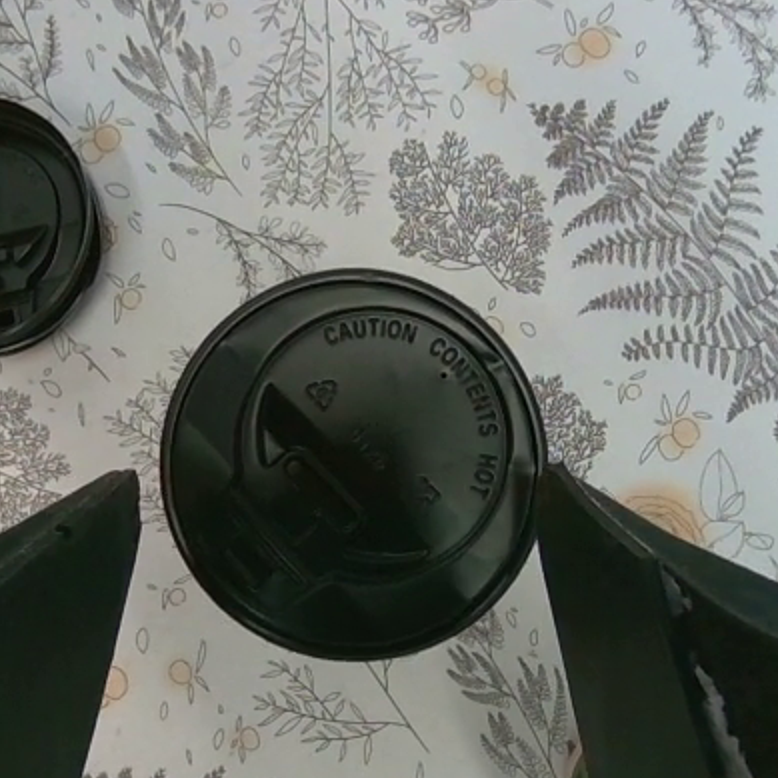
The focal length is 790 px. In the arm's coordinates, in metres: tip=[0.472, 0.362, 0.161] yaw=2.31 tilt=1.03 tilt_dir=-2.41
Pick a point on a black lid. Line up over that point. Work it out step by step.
Black lid: pixel (355, 435)
Where the gripper would land: (337, 492)
Error right in the picture ~ 0.004 m
Error up in the picture ~ 0.012 m
Picture right, in the arm's axes = (cos(yaw), sin(yaw)) = (cos(2.31), sin(2.31)) = (-0.674, 0.739)
Picture up, in the arm's axes = (-sin(yaw), cos(yaw)) = (-0.739, -0.674)
Move = error right * picture right + error up * picture up = 0.004 * (-0.674, 0.739) + 0.012 * (-0.739, -0.674) = (-0.012, -0.005) m
Target = tip + move = (0.472, 0.362) + (-0.012, -0.005) = (0.460, 0.357) m
Length of the move = sqrt((-0.012)**2 + (-0.005)**2) = 0.013 m
Lined up already (within 0.02 m)? 0.013 < 0.02, so yes
